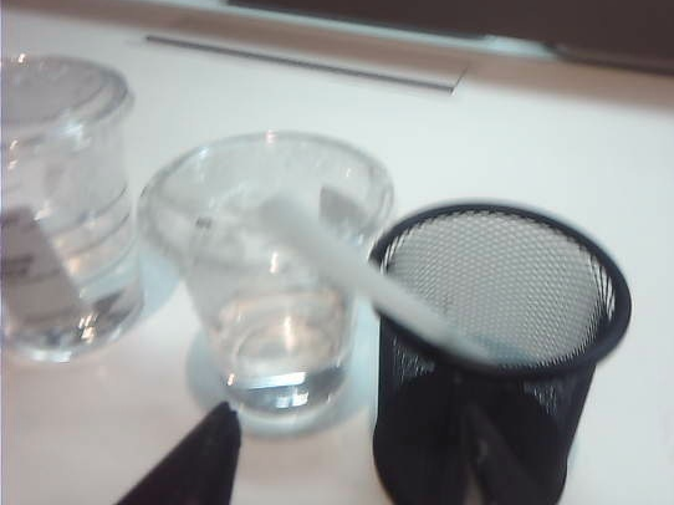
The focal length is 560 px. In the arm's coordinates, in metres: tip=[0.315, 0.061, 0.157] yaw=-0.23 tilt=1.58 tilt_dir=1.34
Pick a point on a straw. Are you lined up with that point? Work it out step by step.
Straw: pixel (374, 282)
Going straight down, the gripper lands: below the picture
Offset right in the picture ≈ 0.000 m
Offset up in the picture ≈ 0.084 m
Picture right, in the arm's axes = (cos(yaw), sin(yaw)) = (cos(-0.23), sin(-0.23)) = (0.974, -0.228)
Picture up, in the arm's axes = (-sin(yaw), cos(yaw)) = (0.228, 0.974)
Move = offset right × picture right + offset up × picture up = 0.000 × (0.974, -0.228) + 0.084 × (0.228, 0.974) = (0.019, 0.082) m
New position = tip + move = (0.315, 0.061) + (0.019, 0.082) = (0.334, 0.143) m
Length of the move = √(0.019² + 0.082²) = 0.084 m
Lined up (within 0.02 m)? 0.084 ≥ 0.02, so no
